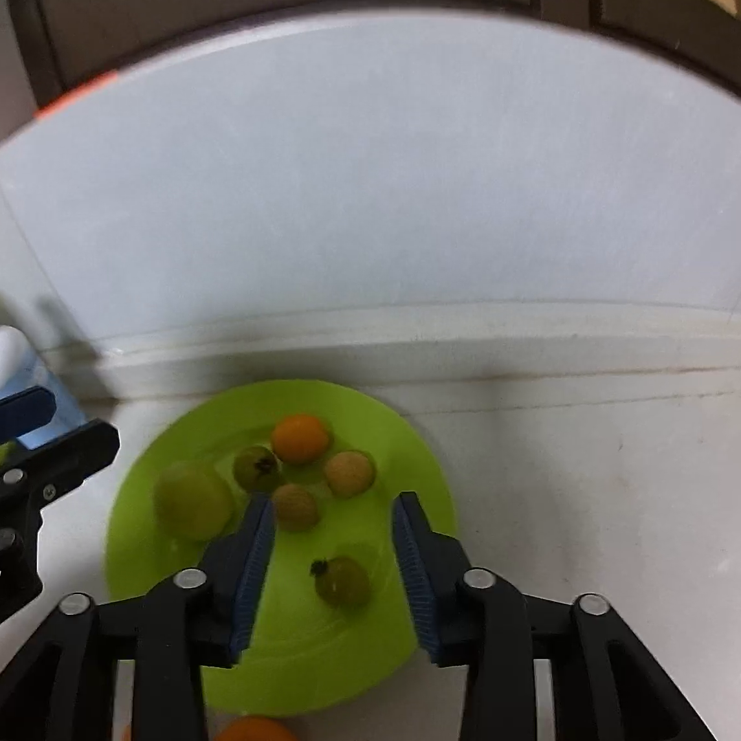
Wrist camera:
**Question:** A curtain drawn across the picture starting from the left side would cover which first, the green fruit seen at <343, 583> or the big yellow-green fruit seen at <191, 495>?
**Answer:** the big yellow-green fruit

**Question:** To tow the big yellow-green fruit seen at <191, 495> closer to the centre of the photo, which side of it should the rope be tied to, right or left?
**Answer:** right

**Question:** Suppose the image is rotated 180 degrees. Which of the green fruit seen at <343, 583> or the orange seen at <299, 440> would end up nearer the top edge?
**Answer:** the green fruit

